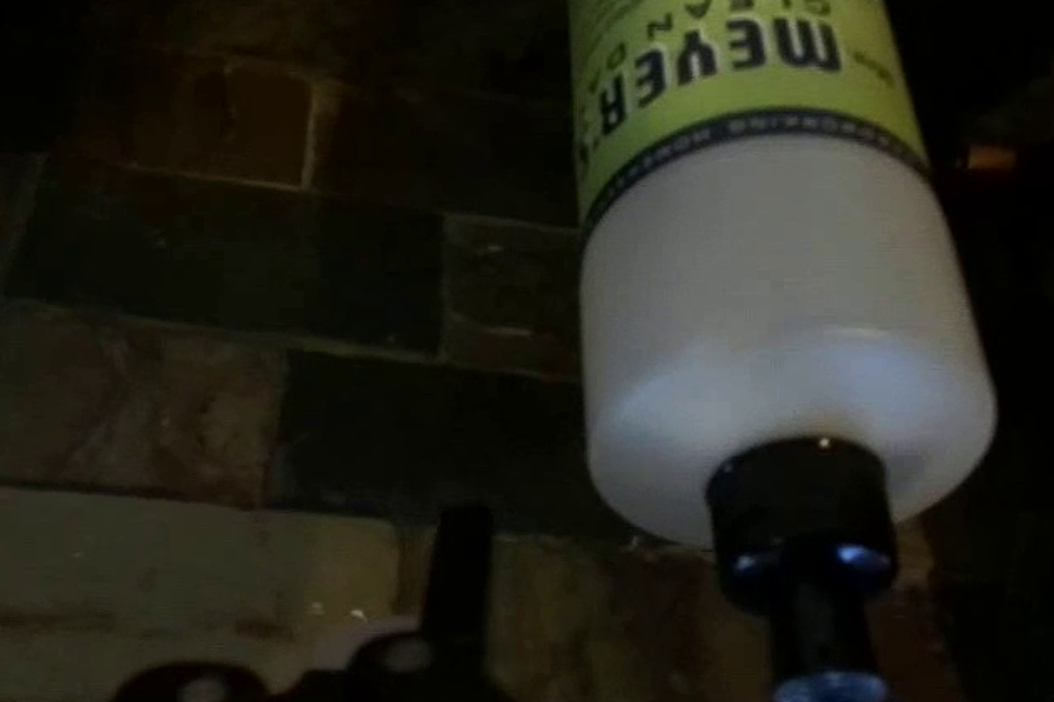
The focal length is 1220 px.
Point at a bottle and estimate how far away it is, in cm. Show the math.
Position in the image: (787, 386)
Endpoints: (583, 288), (958, 272)
Apparent size = sqrt((958 - 583)**2 + (288 - 272)**2) = 375 px
Actual size ~ 5.8 cm
Depth = focal length * actual size / apparent size = 1220 * 5.8 / 375 = 18.9 cm
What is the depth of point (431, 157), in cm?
32.9
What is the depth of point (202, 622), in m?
0.244
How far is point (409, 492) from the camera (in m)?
0.272
